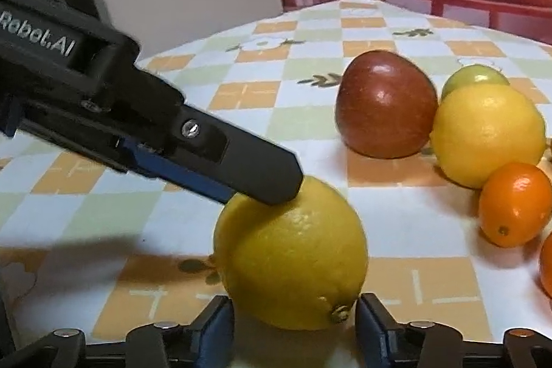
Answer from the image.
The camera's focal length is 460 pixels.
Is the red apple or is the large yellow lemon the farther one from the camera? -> That would be the red apple.
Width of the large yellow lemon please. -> I'd put it at 48 millimetres.
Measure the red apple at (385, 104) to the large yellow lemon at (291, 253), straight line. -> Best guess: 133 millimetres.
